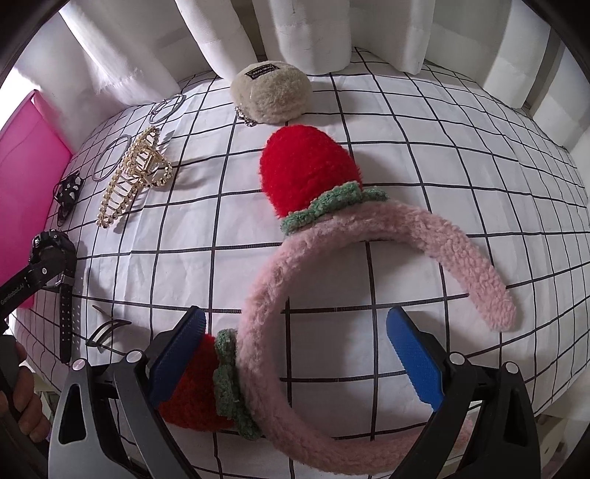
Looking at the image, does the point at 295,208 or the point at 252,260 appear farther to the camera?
the point at 252,260

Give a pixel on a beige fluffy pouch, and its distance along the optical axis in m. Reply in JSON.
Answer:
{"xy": [273, 92], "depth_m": 0.136}

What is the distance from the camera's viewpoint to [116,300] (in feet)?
0.44

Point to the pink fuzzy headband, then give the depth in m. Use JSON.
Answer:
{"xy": [273, 295], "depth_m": 0.096}

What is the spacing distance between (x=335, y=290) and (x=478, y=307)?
0.300 ft

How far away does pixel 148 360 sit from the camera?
0.214ft

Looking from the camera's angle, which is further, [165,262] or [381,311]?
[165,262]

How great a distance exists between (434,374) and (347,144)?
6.01 inches

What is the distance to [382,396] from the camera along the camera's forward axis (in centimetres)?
9.9

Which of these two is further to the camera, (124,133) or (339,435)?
(124,133)

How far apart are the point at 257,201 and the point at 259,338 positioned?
0.288ft

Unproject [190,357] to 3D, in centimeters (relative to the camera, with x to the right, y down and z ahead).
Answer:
(-4.9, 4.9, 9.0)

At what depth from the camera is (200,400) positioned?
8.4 centimetres

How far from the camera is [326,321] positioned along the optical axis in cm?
11.7

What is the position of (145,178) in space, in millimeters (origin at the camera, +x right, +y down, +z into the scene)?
(-119, -58, 145)

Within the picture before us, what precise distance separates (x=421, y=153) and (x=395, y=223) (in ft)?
0.29

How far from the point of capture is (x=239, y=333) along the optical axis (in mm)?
93

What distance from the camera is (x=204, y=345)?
9.9 centimetres

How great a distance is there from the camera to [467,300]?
0.359ft
